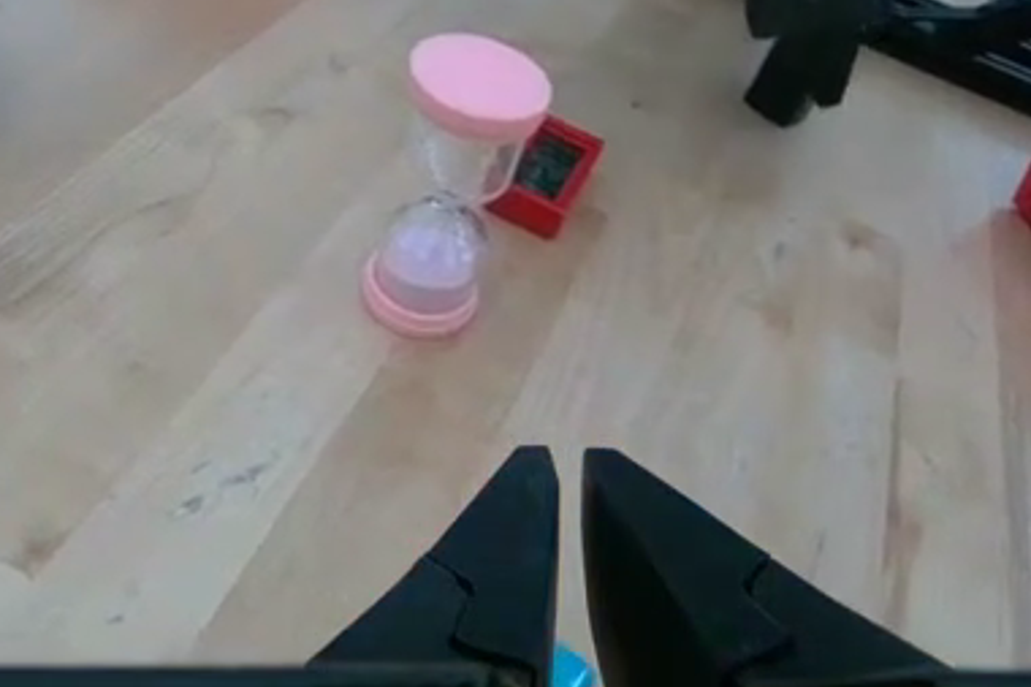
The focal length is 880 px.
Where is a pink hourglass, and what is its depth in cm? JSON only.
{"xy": [481, 85], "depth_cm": 26.0}
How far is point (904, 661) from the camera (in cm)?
6.0
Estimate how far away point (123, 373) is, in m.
0.28
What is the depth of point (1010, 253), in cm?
45.4
